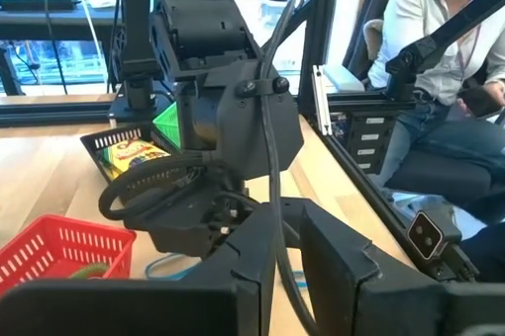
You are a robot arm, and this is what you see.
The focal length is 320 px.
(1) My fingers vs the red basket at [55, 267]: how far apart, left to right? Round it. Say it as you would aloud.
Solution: left: twenty-three centimetres
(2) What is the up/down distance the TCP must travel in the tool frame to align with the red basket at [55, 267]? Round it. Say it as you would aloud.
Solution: down: seventeen centimetres
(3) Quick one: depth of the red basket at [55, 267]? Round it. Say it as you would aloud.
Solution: thirty-five centimetres
